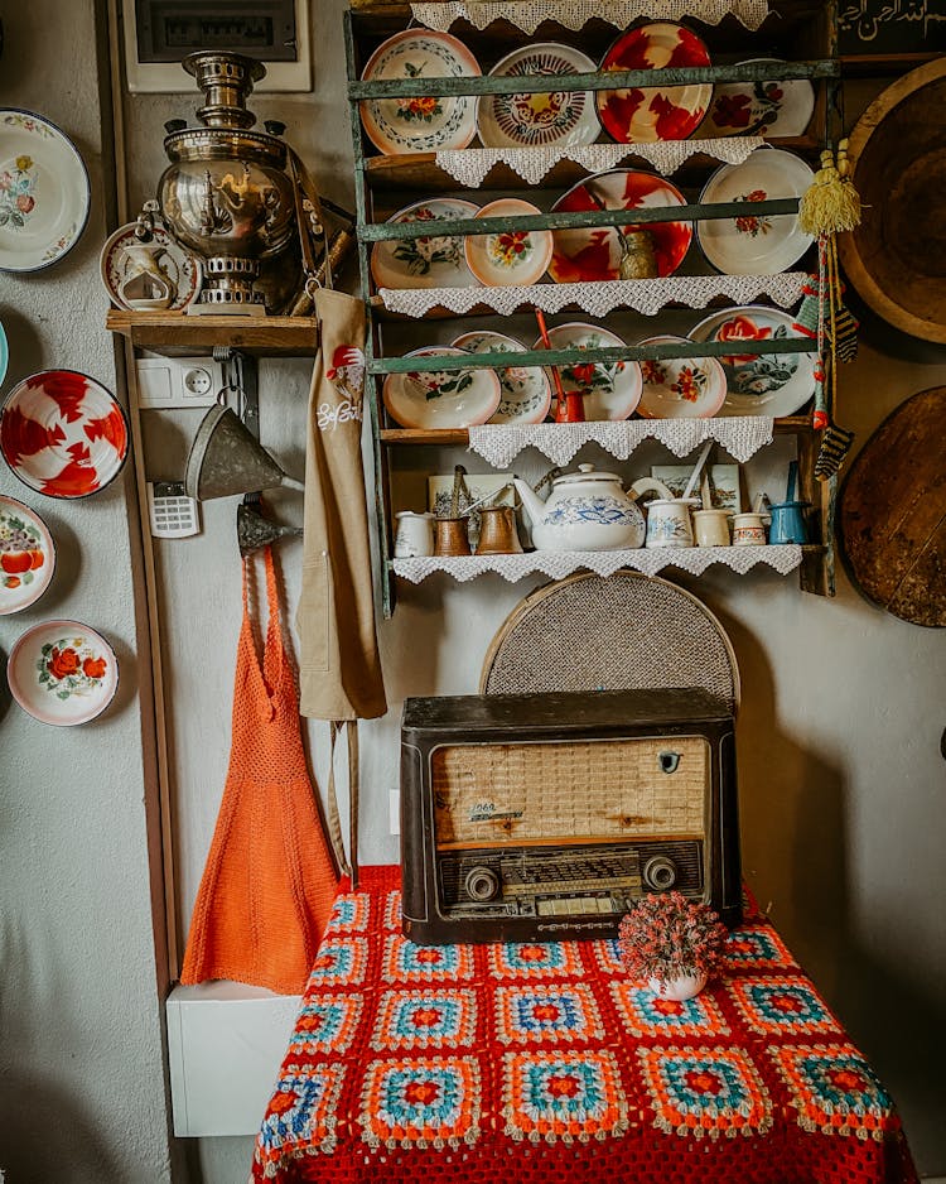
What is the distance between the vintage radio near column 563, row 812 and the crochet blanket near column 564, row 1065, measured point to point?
41 cm.
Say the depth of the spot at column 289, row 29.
253 cm.
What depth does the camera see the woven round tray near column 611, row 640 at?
254 cm.
